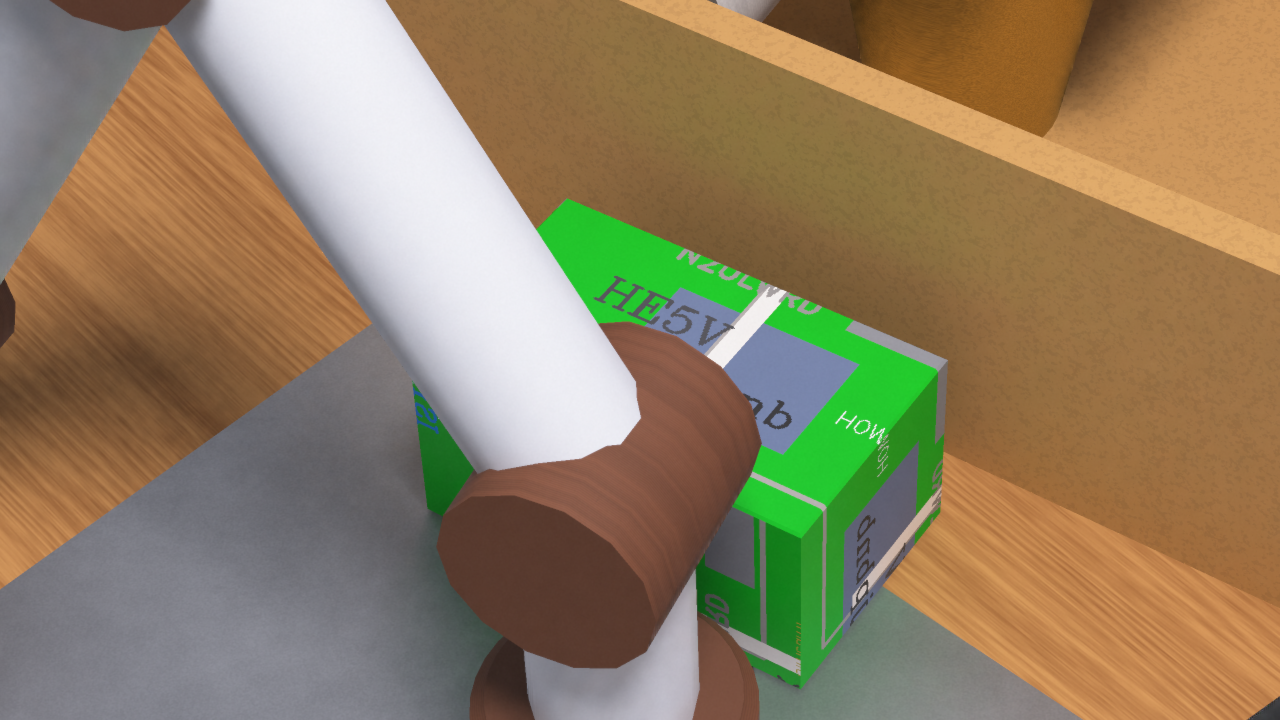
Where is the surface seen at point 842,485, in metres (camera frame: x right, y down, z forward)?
(0.053, 0.033, 0.835)

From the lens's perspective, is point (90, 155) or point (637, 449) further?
point (90, 155)

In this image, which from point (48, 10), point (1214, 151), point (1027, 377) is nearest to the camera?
point (48, 10)

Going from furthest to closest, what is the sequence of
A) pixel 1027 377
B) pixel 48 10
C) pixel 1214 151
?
pixel 1214 151 → pixel 1027 377 → pixel 48 10

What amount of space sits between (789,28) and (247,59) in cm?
40.3

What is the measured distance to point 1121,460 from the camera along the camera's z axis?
884 millimetres

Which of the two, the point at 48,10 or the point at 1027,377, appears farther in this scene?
the point at 1027,377

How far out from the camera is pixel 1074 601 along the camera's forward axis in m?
0.887

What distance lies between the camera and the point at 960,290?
34.66 inches

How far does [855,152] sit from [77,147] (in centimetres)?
22.1

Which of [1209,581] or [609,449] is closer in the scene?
[609,449]

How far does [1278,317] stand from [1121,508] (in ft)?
0.336

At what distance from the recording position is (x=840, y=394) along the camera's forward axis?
33.77 inches

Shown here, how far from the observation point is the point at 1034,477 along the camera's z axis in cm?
91.1

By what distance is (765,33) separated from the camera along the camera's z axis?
0.878 m

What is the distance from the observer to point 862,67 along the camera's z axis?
86.7cm

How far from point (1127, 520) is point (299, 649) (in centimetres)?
23.5

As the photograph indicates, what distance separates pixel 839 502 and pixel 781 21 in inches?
10.82

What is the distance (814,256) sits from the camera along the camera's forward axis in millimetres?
909

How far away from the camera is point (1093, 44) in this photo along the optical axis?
3.453 feet

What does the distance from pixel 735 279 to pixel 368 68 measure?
0.716 ft

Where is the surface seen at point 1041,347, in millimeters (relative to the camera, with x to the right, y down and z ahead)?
(110, -3, 875)

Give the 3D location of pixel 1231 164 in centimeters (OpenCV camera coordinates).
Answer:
(18.8, -6.2, 100.8)
